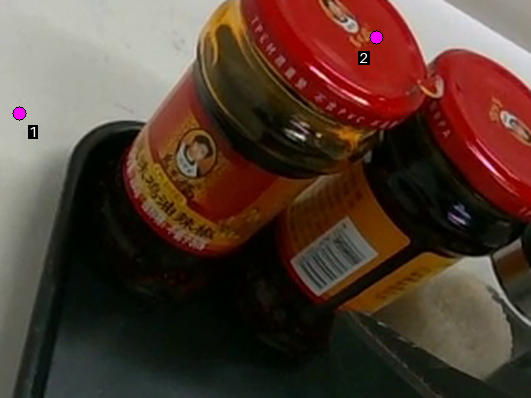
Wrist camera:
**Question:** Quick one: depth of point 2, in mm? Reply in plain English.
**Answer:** I'd say 235 mm.

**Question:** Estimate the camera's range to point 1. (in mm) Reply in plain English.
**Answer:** The depth is 313 mm.

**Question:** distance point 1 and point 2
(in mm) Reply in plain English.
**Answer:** Around 161 mm.

